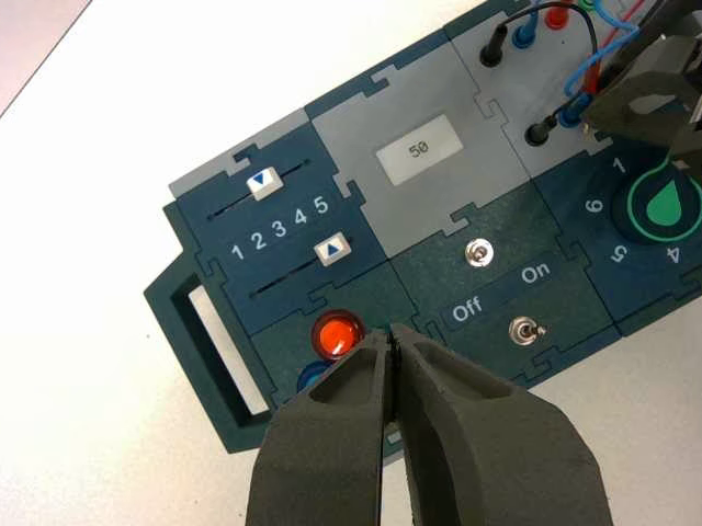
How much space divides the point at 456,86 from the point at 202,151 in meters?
0.211

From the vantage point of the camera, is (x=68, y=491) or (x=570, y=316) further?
(x=68, y=491)

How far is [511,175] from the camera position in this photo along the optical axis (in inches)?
11.65

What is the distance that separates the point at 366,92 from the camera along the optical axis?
304 millimetres

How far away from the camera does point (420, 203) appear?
300 millimetres

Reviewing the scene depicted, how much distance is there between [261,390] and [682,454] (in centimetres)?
33.8

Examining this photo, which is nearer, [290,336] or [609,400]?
[290,336]

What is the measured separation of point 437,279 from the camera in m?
0.298

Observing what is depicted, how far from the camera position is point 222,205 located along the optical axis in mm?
309

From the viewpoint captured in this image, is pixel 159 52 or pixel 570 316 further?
pixel 159 52

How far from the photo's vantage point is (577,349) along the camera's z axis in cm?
29.1

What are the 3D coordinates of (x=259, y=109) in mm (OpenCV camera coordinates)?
(-75, -126, 389)

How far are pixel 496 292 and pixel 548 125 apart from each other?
0.108 metres

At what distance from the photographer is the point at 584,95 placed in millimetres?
275

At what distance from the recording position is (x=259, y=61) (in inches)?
15.35

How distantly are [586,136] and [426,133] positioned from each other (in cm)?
9.9

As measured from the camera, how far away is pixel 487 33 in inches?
11.73

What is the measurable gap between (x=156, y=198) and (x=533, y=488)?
0.385 meters

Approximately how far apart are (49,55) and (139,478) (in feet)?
1.193

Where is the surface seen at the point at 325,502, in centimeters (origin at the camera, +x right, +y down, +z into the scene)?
(-0.4, 3.5, 6.8)

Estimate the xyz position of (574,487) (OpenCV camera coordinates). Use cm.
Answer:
(3.3, 3.3, 6.9)
